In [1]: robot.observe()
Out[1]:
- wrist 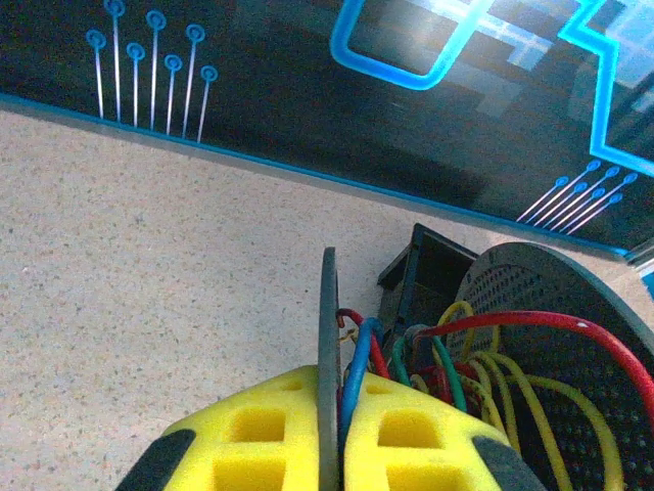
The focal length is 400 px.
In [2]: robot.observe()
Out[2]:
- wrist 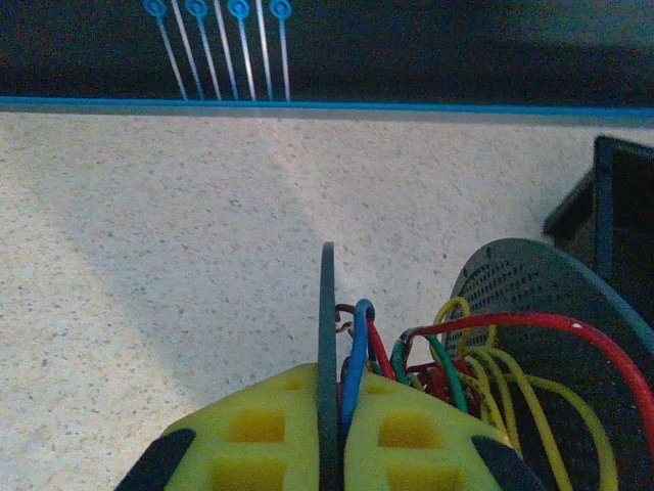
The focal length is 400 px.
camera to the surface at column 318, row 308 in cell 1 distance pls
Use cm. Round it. 41
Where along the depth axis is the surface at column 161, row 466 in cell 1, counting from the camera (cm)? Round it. 6
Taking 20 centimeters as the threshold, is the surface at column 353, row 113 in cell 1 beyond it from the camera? yes
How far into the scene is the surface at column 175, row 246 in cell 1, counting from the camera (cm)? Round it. 39
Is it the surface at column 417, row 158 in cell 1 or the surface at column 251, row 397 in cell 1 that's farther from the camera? surface at column 417, row 158 in cell 1
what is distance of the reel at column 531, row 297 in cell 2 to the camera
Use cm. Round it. 12
